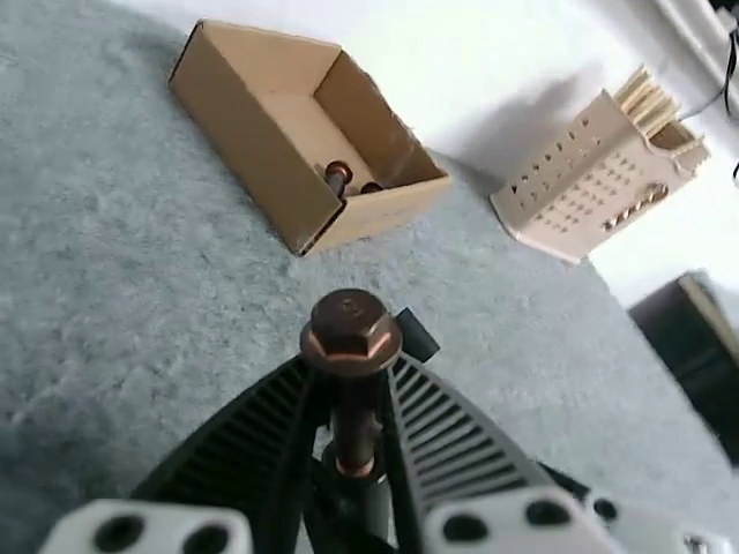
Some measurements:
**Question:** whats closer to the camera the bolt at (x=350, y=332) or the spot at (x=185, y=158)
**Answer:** the bolt at (x=350, y=332)

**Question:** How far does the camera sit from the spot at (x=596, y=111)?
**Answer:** 49.6 centimetres

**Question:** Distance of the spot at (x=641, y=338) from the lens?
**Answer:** 59.3 centimetres

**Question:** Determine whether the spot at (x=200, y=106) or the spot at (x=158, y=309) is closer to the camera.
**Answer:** the spot at (x=158, y=309)

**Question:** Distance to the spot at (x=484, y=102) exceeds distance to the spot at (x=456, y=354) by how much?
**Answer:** 18.4 centimetres

